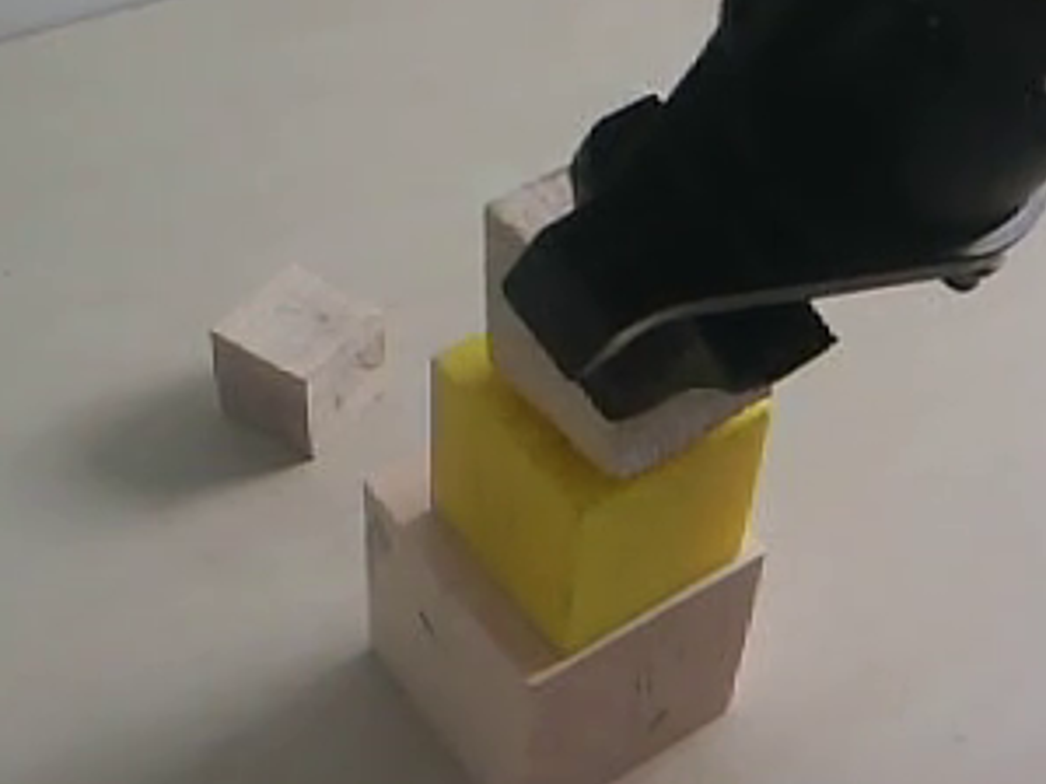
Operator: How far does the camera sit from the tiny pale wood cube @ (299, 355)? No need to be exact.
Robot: 55 cm
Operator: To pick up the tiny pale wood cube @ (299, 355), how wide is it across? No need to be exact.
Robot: 5 cm
